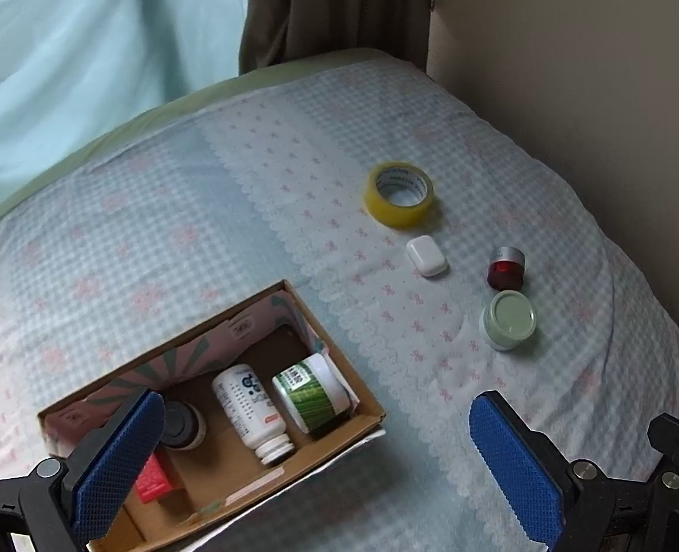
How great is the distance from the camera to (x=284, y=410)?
385 mm

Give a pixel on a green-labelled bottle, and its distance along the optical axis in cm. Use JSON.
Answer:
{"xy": [313, 394], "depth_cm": 33.5}

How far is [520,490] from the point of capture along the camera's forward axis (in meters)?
0.072

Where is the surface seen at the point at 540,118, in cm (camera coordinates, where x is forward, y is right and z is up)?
(70.3, 47.7, 37.2)

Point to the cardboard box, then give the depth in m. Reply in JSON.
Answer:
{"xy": [354, 430], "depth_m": 0.306}

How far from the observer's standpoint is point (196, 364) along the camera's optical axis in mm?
365

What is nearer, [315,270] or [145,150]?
[315,270]

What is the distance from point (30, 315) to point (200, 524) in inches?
16.54

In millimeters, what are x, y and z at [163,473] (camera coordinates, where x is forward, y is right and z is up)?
(302, -180, -203)

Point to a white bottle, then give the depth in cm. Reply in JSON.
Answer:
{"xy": [251, 406], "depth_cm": 34.5}

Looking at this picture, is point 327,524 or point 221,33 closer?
point 327,524

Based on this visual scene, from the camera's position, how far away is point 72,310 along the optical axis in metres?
0.416

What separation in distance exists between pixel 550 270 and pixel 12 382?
834 millimetres

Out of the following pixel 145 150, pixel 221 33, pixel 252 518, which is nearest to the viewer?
pixel 252 518

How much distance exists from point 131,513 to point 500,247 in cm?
58.6

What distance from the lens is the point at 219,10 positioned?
0.710 metres

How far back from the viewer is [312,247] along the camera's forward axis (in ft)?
1.607

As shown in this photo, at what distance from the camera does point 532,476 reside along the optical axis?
6.8 cm

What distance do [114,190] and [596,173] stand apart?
96.7 centimetres

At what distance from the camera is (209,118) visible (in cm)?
60.2
